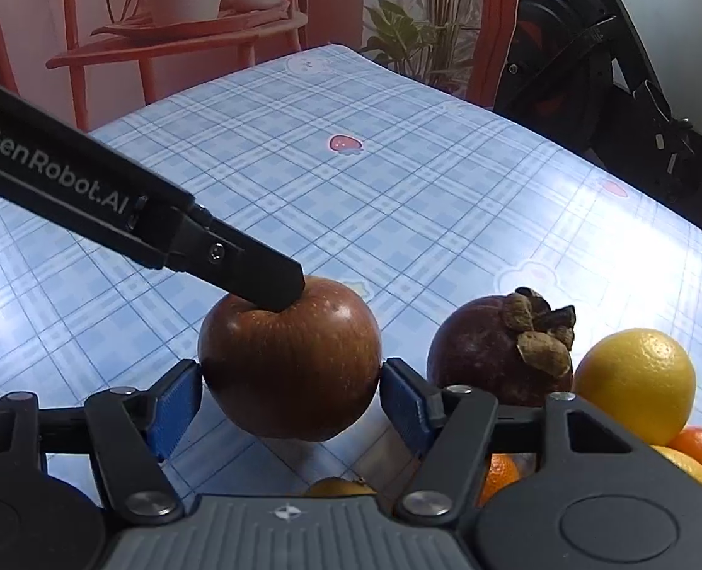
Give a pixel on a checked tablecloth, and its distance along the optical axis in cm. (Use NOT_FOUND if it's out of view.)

column 354, row 203, 28 centimeters

